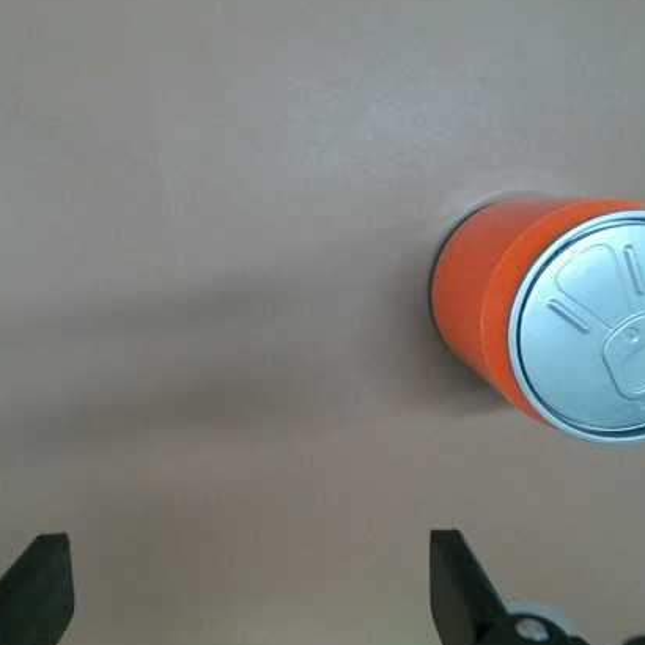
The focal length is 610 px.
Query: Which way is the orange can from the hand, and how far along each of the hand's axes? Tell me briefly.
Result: Estimate: 8.8 inches right, 1.5 inches up and 10.0 inches forward.
